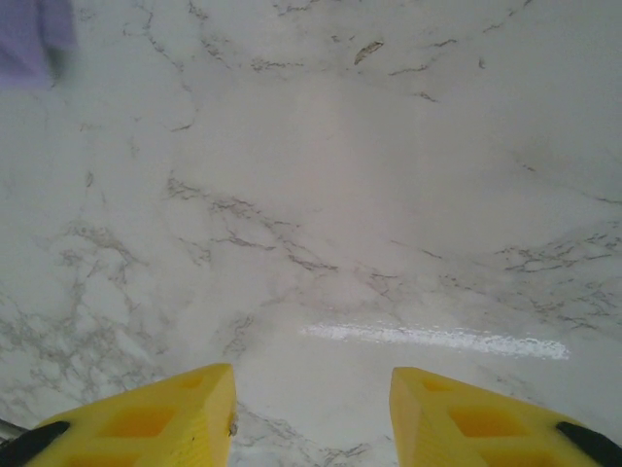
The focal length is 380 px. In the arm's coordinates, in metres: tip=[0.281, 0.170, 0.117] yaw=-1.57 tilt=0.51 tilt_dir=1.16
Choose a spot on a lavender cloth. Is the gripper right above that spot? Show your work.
Lavender cloth: at (35, 26)
Going straight down, the gripper lands at: (415, 266)
Error right in the image ≈ -0.254 m
Error up in the image ≈ 0.135 m
Image right, in the arm's axes = (cos(yaw), sin(yaw)) = (cos(-1.57), sin(-1.57)) = (0.001, -1.000)
Image up, in the arm's axes = (-sin(yaw), cos(yaw)) = (1.000, 0.001)
Move = error right × image right + error up × image up = -0.254 × (0.001, -1.000) + 0.135 × (1.000, 0.001) = (0.135, 0.254) m
New position = tip + move = (0.281, 0.170) + (0.135, 0.254) = (0.416, 0.424) m
Length of the move = √(0.135² + 0.254²) = 0.288 m
Lined up (within 0.02 m)? 0.288 ≥ 0.02, so no
